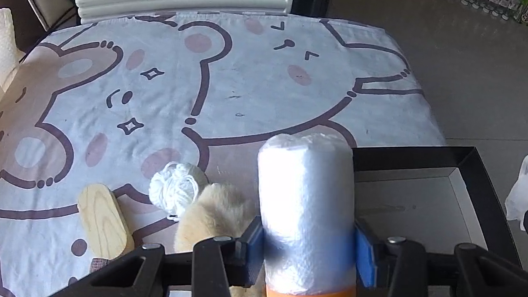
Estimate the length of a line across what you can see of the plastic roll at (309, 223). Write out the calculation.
True span ≈ 3.8 cm
Opposite edges: (263, 225), (353, 223)
Span in the image = √((353 - 263)² + (225 - 223)²) = 90 px
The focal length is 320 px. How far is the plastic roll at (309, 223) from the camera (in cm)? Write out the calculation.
Depth = focal length × true span / span in the image = 320 × 3.8 / 90 = 13.5 cm
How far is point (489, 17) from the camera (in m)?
1.223
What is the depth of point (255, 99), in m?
0.433
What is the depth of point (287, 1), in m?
0.550
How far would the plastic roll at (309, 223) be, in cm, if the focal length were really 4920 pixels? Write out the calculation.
Depth = focal length × true span / span in the image = 4920 × 3.8 / 90 = 207.7 cm
